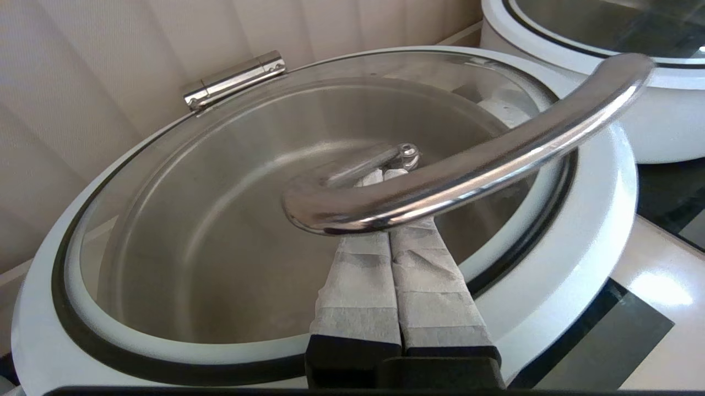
[request] What distance separates the spot at (21,45) from the camera? Measure in cm. Leave out the unit.
[reply] 30.7
[request] The spot at (5,121) or the spot at (334,20): which one is farther away from the camera?
[reply] spot at (334,20)
[request] Next, the distance between the spot at (308,95) and the spot at (286,17). Measure in cm. Leave out the unit.
[reply] 14.2
[request] Looking at this photo, what's the depth of the spot at (286,17)? Measure in cm. Leave out the unit.
[reply] 42.1
[request] Need the closer of the spot at (280,18) and the spot at (308,95) to the camera.
[reply] spot at (308,95)
[request] Give me the range from the camera to the spot at (7,148). Measure in cm. Leave out the unit.
[reply] 33.7
